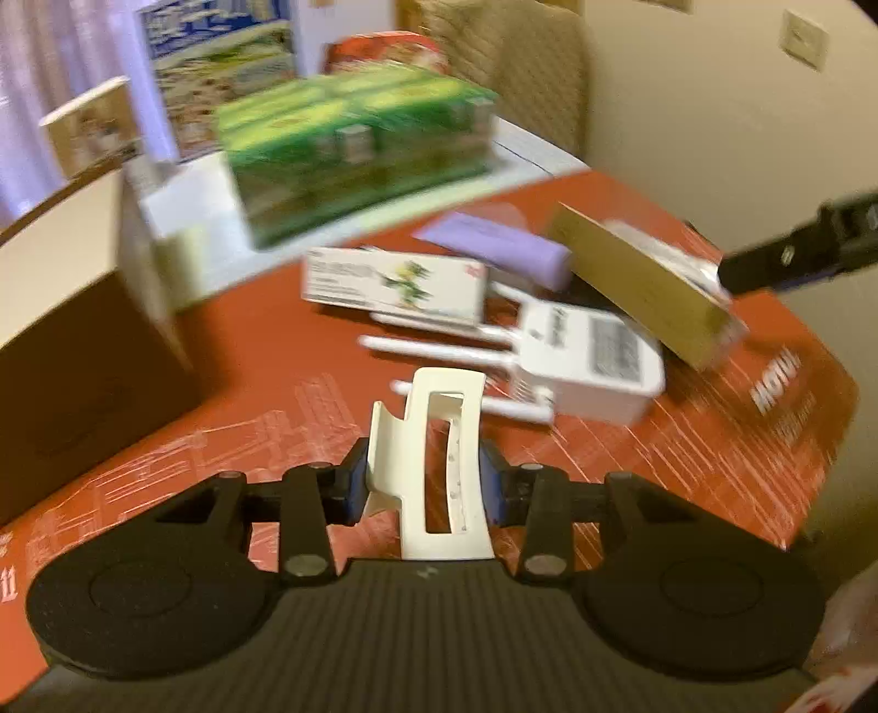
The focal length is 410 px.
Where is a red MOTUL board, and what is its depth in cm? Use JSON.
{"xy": [745, 439], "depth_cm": 20.5}
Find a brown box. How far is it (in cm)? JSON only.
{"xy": [96, 369], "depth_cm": 17.7}
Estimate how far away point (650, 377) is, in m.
0.202
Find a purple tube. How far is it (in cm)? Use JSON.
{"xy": [525, 253], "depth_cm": 24.3}
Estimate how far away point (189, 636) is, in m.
0.039
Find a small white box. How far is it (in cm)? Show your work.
Position in the image: (437, 288)
Opposite edges: (391, 313), (398, 252)
Size in pixels = √((398 - 391)² + (313 - 252)²) = 61 px
Physical size ≈ 3.9 cm
Distance = focal length × physical size / size in pixels = 410 × 3.9 / 61 = 26.2 cm
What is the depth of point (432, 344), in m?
0.247
